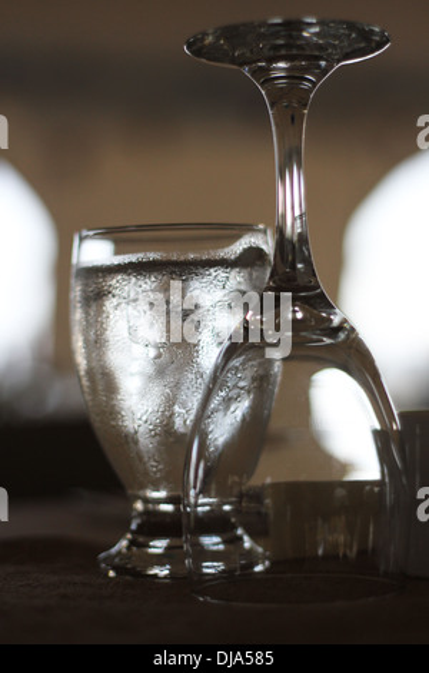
What's the distance to the wine glass stem from the camera position? Answer in m. 0.579
From the camera, how far is the upside-down wine glass @ <292, 384>? Answer in m. 0.563
Can you tell how far the glass of water @ <155, 358> is from the camera? Answer in m. 0.635
Depth of the point at <362, 523> from the viewer? Answer in m. 0.557
Taking 1.2 m as the threshold, is the point at <130, 268> beyond it from the camera? No.
How far away does the point at <216, 295> sit from the point where this was shot? Answer in m. 0.634
What's the 3D distance the glass of water @ <155, 358> to the upside-down wine glass @ <292, 384>? Answer in m. 0.085
I want to know how far the point at <331, 570> is from the camera. Answer in m. 0.565
